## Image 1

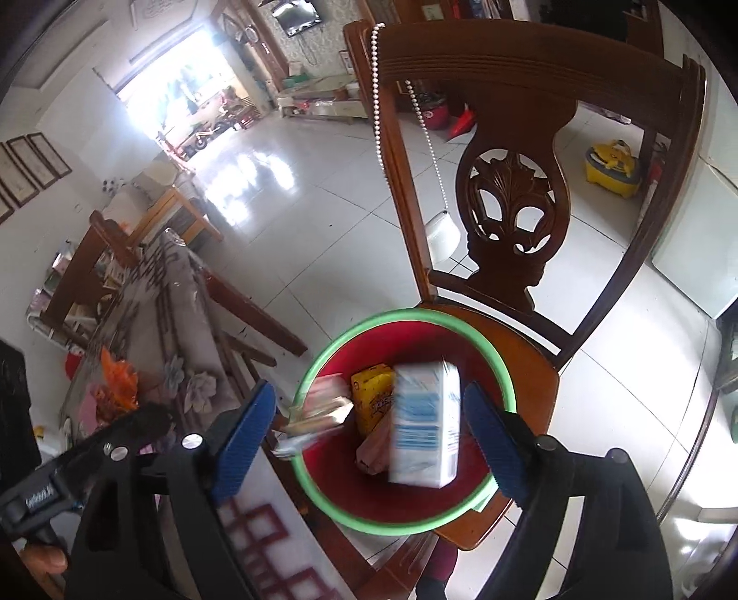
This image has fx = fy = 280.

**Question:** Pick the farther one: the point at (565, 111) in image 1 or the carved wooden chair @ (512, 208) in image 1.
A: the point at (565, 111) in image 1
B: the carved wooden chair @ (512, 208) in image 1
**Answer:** B

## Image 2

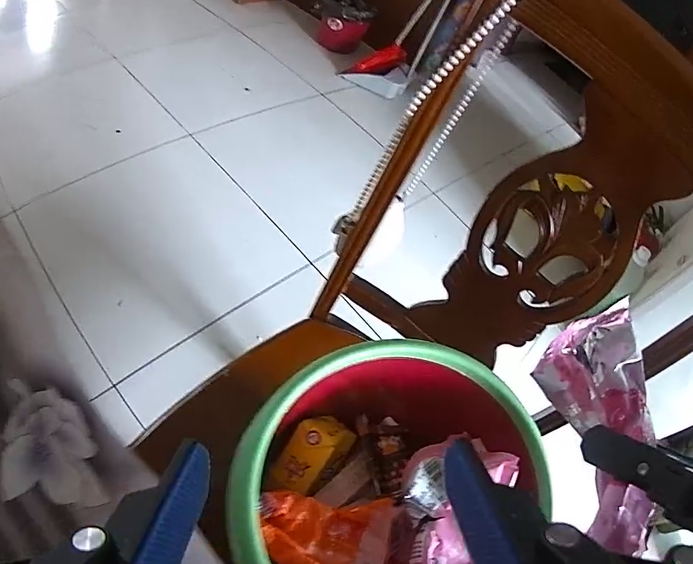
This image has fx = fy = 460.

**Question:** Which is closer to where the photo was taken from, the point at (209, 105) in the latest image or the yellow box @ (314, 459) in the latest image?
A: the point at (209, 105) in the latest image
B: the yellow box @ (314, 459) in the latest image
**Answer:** B

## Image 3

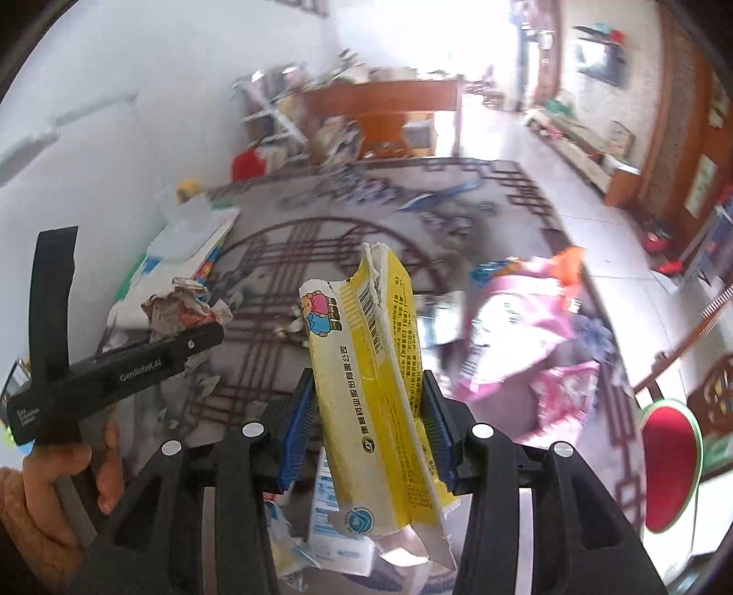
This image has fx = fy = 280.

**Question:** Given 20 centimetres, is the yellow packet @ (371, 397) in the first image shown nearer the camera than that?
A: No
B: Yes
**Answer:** A

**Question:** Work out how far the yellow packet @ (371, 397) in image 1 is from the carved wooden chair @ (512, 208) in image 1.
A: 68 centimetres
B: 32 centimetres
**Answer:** B

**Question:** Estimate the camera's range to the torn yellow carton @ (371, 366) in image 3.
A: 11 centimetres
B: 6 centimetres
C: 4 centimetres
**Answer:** A

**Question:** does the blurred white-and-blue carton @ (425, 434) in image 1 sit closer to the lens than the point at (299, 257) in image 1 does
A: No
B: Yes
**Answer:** B

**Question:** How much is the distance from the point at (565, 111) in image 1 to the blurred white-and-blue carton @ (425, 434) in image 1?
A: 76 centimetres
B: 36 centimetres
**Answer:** B

